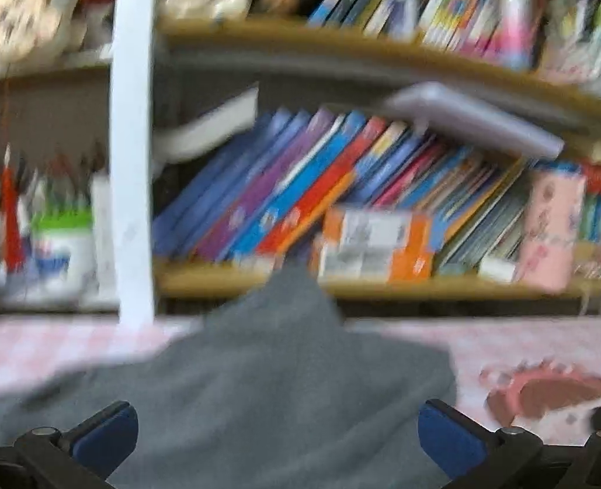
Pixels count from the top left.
Estimate depth: point <352, 199>.
Answer: 55.2 cm
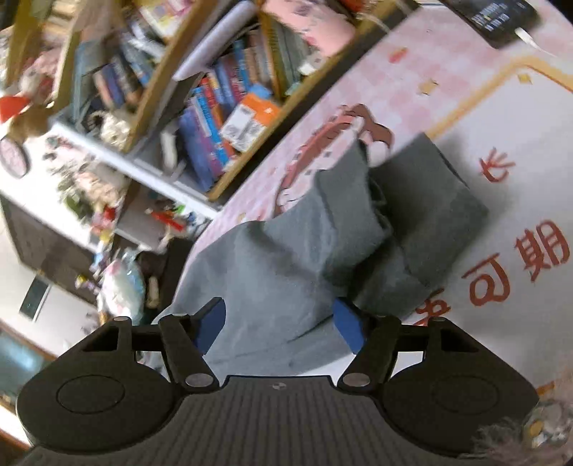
Estimate depth: point <119, 46>.
Answer: 44.5 cm
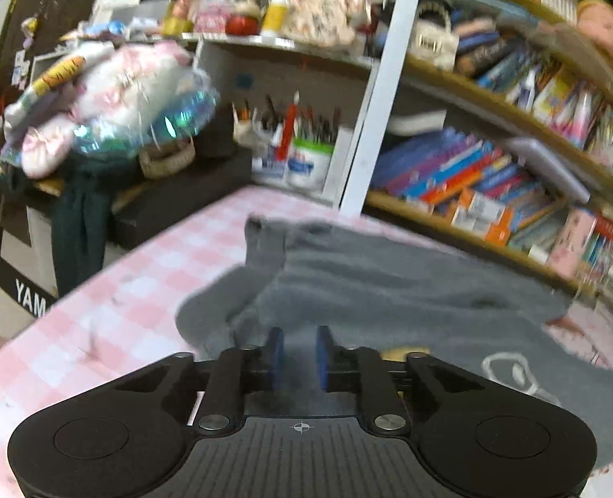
Estimate depth: point <140, 184>.
Answer: 36.3 cm
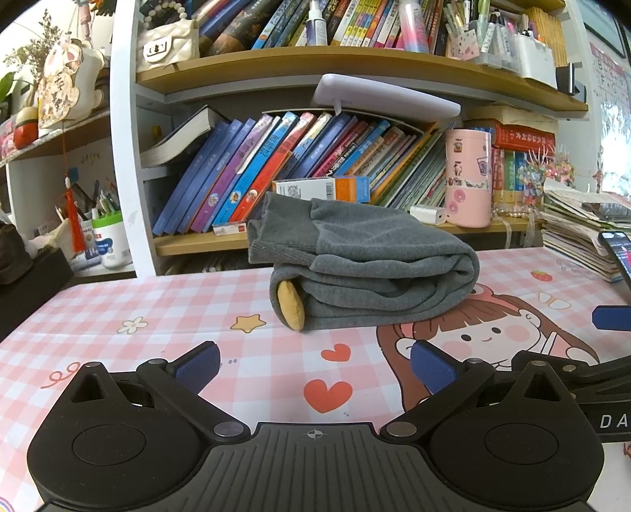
Estimate depth: point <313, 125>.
Answer: 44.6 cm
